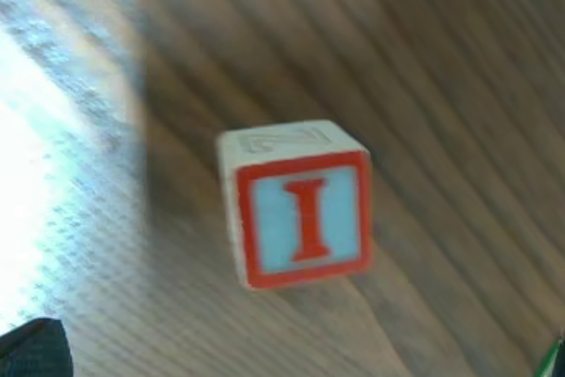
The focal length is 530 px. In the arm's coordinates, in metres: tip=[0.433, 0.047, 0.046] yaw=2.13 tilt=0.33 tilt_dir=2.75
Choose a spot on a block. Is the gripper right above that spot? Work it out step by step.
Block: pixel (294, 165)
Spot straight below the gripper: (273, 281)
Gap right in the picture ≈ 0.005 m
Gap up in the picture ≈ 0.026 m
Picture right, in the arm's axes = (cos(yaw), sin(yaw)) = (cos(2.13), sin(2.13)) = (-0.531, 0.848)
Picture up, in the arm's axes = (-sin(yaw), cos(yaw)) = (-0.848, -0.531)
Move = gap right * picture right + gap up * picture up = 0.005 * (-0.531, 0.848) + 0.026 * (-0.848, -0.531) = (-0.025, -0.010) m
Goal = tip + move = (0.433, 0.047) + (-0.025, -0.010) = (0.408, 0.037) m
Length of the move = sqrt((-0.025)^2 + (-0.010)^2) = 0.027 m
Lined up (within 0.02 m)? 0.027 >= 0.02, so no
